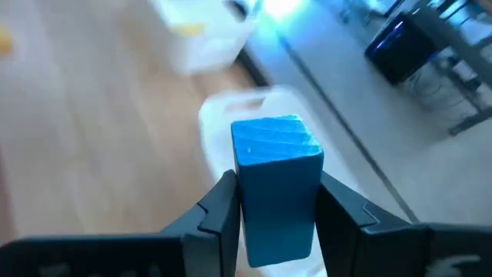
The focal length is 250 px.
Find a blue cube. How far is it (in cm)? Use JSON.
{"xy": [279, 154], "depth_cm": 8.3}
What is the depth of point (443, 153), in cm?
219.5
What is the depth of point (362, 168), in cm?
170.2
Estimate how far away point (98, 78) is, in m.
0.317
